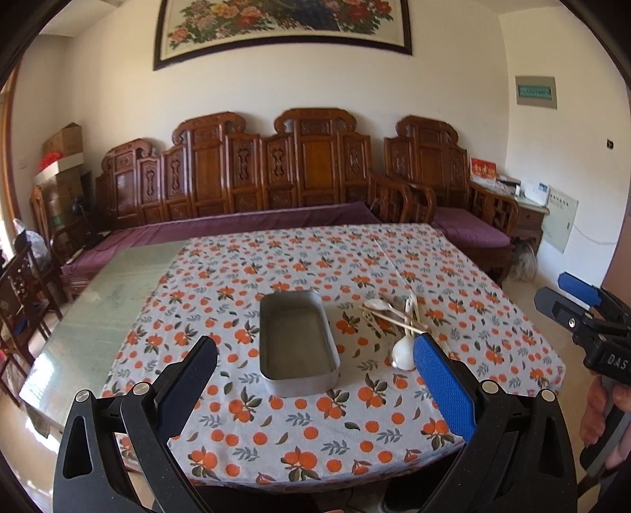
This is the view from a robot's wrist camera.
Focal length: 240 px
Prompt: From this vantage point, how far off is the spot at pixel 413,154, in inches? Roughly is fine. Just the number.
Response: 56

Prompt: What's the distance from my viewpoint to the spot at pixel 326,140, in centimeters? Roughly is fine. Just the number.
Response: 136

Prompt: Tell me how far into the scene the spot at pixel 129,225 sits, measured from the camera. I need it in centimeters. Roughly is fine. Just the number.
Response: 139

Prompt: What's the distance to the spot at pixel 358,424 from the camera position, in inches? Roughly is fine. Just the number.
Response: 12

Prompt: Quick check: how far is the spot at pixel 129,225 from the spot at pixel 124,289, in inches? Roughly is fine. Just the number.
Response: 47

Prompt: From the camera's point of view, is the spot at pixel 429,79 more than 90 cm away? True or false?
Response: true

